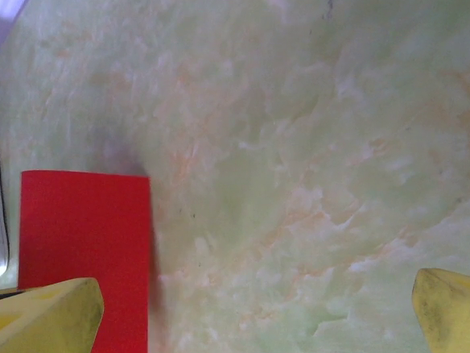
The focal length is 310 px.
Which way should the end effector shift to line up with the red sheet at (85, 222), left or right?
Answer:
left
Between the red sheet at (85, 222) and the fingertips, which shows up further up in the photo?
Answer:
the red sheet at (85, 222)
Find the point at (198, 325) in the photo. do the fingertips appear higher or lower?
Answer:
higher
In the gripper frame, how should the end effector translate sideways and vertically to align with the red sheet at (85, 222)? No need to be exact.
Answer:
0.13 m to the left, 0.07 m down
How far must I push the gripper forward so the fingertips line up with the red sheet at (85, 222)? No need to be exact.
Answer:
0.14 m
